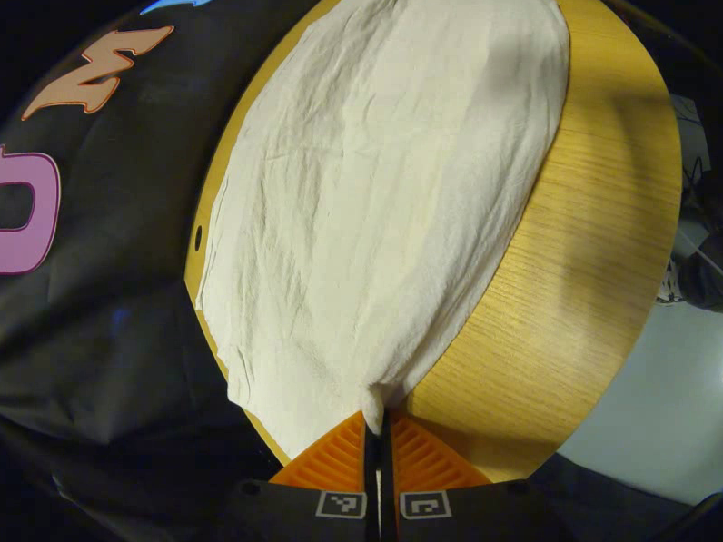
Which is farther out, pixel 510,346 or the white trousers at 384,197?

The white trousers at 384,197.

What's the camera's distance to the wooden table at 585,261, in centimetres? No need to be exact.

7 cm.

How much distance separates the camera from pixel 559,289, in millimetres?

77 mm.

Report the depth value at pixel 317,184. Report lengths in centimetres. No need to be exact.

17 cm.

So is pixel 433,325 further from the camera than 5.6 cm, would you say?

Yes.

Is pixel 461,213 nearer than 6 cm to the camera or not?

No.

